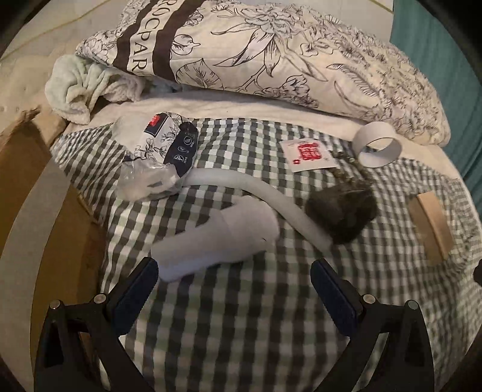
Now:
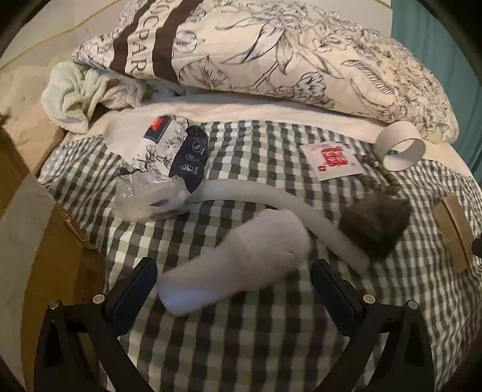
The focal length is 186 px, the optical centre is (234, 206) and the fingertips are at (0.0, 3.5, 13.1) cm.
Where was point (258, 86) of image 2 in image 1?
[247, 86]
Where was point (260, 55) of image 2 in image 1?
[249, 59]
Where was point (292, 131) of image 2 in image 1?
[274, 128]
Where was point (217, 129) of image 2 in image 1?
[207, 125]
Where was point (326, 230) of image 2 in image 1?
[294, 215]
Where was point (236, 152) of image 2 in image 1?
[222, 145]
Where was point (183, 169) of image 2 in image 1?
[175, 158]
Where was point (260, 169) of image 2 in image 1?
[241, 161]
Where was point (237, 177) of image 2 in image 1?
[220, 167]
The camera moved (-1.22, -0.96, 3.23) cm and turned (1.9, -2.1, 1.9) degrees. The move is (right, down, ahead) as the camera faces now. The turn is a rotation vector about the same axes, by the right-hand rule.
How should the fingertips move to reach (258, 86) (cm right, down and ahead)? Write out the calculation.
Same point in image 1: (247, 86)
Lens distortion: too large to triangulate
Estimated depth ≈ 24.3 cm
Right of the camera ≈ 3.7 cm
Down from the camera ≈ -18.6 cm
Offset = (right, down, depth) - fingertips = (3.7, -18.6, 24.3) - (0.0, 3.5, 13.1) = (3.7, -22.1, 11.2) cm
If I closed now, would that point be between the fingertips? no
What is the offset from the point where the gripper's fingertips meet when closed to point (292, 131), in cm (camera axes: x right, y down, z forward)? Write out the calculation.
Same point in image 1: (274, 128)
Lens distortion: too large to triangulate
Estimated depth ≈ 22.3 cm
Right of the camera ≈ 7.7 cm
Down from the camera ≈ -9.9 cm
Offset = (right, down, depth) - fingertips = (7.7, -9.9, 22.3) - (0.0, 3.5, 13.1) = (7.7, -13.4, 9.2) cm
If I closed now, would that point be between the fingertips? no
